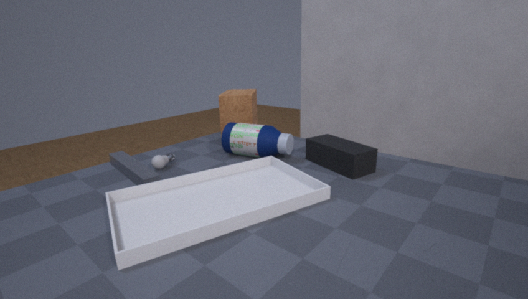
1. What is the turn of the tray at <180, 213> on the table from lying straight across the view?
roughly 30 degrees
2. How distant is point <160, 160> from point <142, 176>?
roughly 6 centimeters
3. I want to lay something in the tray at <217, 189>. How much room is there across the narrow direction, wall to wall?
roughly 11 centimeters
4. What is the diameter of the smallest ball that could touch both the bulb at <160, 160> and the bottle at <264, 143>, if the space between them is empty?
roughly 7 centimeters
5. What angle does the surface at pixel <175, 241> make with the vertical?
roughly 0 degrees
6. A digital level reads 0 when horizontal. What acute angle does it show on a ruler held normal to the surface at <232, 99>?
roughly 0 degrees
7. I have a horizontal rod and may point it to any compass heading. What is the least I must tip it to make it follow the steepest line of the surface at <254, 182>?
roughly 0 degrees
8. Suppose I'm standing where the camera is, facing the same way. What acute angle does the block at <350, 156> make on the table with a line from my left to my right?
roughly 59 degrees
